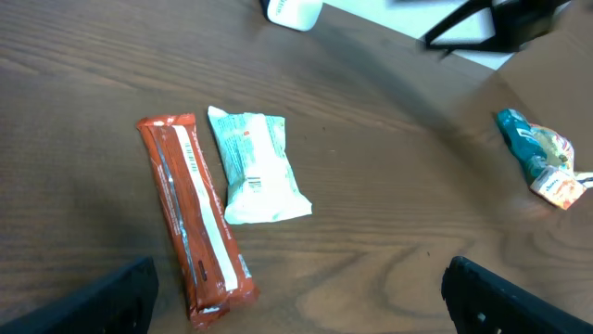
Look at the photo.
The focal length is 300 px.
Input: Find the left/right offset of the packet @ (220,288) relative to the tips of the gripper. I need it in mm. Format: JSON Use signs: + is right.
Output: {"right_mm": -53}
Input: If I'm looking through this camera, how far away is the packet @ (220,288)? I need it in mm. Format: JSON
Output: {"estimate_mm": 209}
